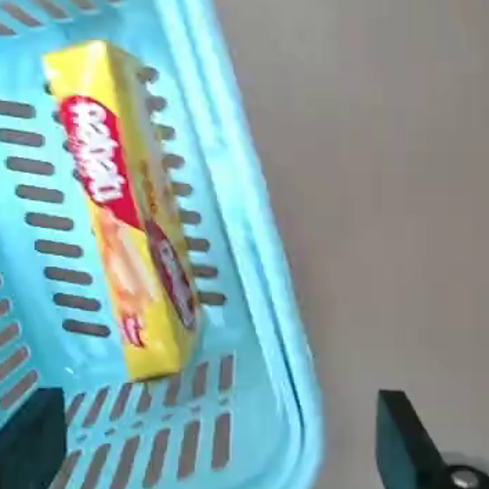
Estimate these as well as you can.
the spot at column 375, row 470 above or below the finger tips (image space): Below.
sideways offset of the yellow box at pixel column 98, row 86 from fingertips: 8.0 cm left.
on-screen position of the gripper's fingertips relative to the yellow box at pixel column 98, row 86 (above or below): Below.
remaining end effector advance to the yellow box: 15.7 cm.
